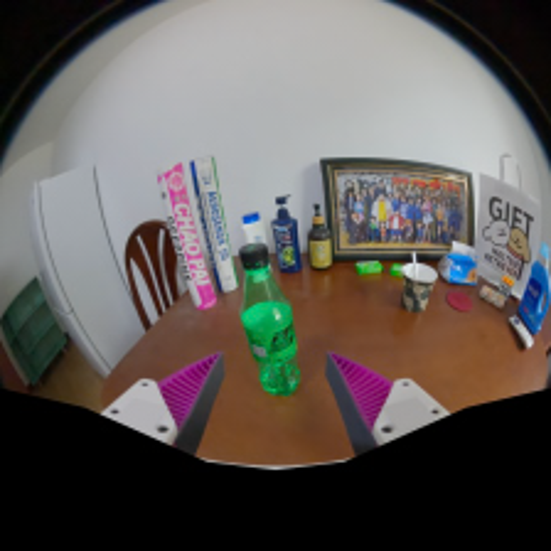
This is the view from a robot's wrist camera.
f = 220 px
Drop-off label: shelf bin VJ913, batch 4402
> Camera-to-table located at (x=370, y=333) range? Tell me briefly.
About 41.0 centimeters.
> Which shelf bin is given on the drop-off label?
Shelf bin VJ913
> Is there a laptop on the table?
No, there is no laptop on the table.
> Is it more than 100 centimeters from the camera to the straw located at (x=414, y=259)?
No
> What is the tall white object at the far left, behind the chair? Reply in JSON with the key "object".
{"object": "tall white cabinet or fridge"}
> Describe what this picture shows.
A gripper with two pink-ridged fingers faces a brown table holding a green bottle, a patterned cup, some pump bottles, tall tubes and a framed group photo against a white wall.
